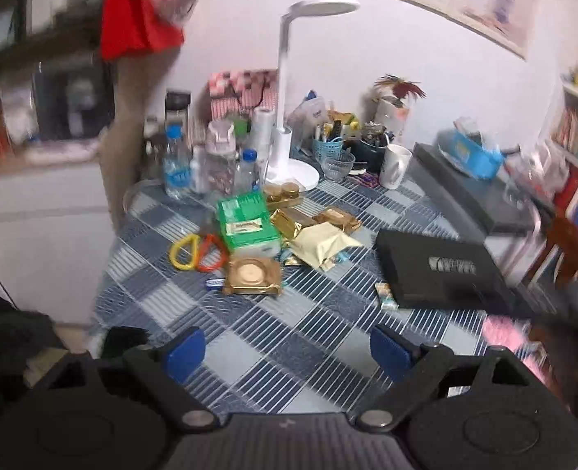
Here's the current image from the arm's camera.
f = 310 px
The actual distance between the flat black box seen at (437, 270) and the white desk lamp seen at (286, 149) is close to 50 cm.
The white mug seen at (394, 165) is at a depth of 84 cm.
From the camera's viewpoint, the closer of the square gold-wrapped cake seen at (252, 275) and the white desk lamp seen at (286, 149) is the square gold-wrapped cake.
The depth of the blue checked table seen at (294, 338) is 47 cm.
The point at (141, 199) is at a depth of 70 cm.
